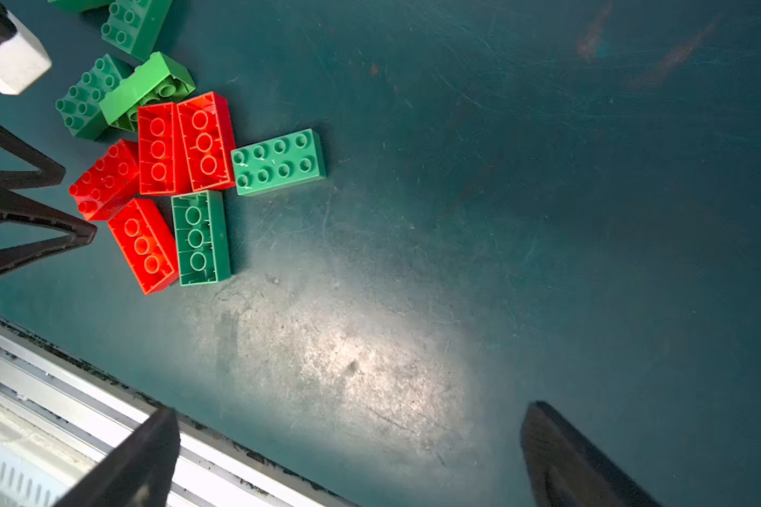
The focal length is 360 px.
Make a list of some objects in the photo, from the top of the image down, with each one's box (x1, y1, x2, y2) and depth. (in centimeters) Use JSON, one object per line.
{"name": "green toy brick", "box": [101, 52, 195, 132], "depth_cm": 26.4}
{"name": "green toy brick", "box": [56, 55, 131, 140], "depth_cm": 29.4}
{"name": "red toy brick", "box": [177, 92, 235, 192], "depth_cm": 27.2}
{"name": "red toy brick", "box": [138, 102, 192, 195], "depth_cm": 28.0}
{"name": "green toy brick", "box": [231, 129, 326, 196], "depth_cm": 25.2}
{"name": "green toy brick", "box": [172, 190, 231, 286], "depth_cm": 27.2}
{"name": "red toy brick", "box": [107, 199, 179, 295], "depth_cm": 27.8}

